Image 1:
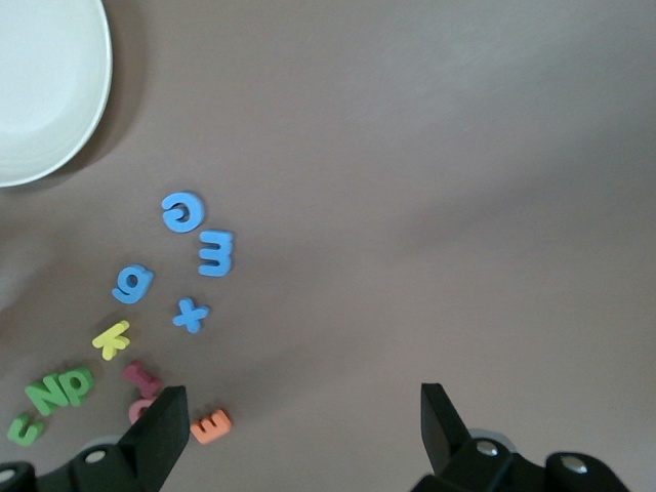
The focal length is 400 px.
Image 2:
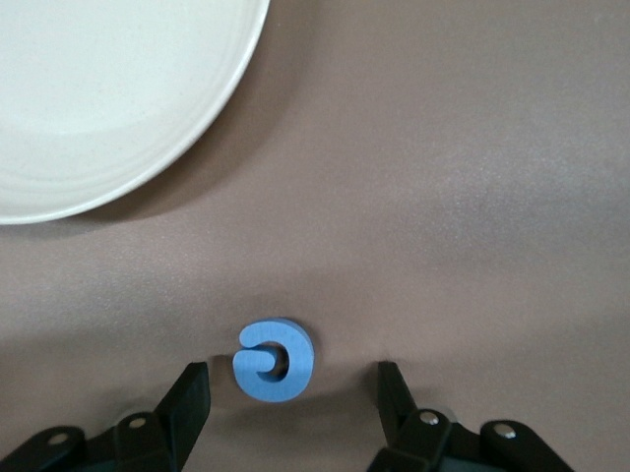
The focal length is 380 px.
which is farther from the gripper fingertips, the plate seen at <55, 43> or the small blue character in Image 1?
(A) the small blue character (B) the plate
(B)
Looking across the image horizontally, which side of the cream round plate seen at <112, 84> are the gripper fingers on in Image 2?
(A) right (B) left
(A)
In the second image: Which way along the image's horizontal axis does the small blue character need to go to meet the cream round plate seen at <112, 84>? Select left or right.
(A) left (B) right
(A)
